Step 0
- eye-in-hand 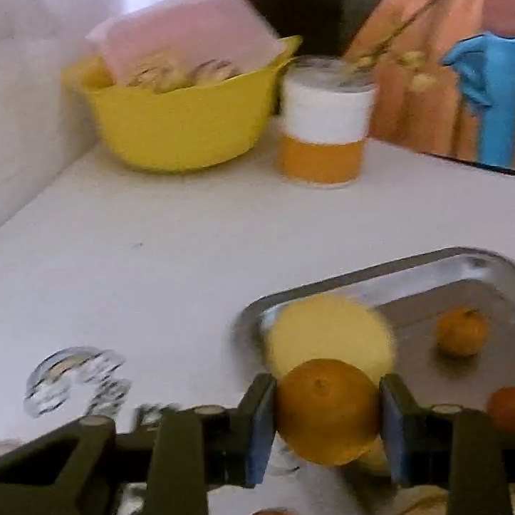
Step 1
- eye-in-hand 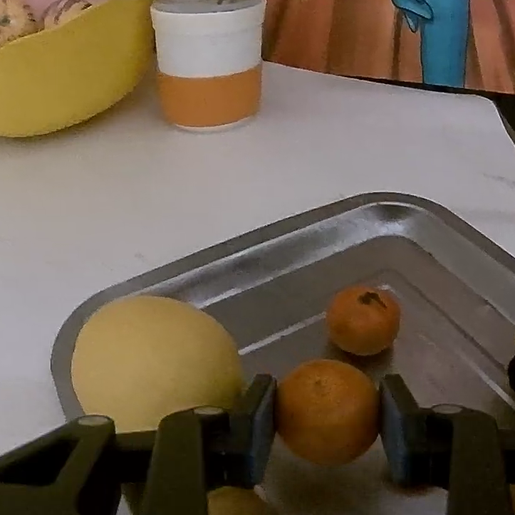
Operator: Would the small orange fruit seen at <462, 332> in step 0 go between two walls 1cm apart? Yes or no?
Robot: no
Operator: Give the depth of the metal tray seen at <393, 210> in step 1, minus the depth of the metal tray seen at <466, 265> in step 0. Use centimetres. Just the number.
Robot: -8.6
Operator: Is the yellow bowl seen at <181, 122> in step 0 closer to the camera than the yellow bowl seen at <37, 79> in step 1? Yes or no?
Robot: no
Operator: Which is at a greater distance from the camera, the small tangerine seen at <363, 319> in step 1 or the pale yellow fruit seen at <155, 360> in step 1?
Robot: small tangerine
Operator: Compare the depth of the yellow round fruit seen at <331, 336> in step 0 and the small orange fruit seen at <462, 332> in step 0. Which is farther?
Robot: small orange fruit
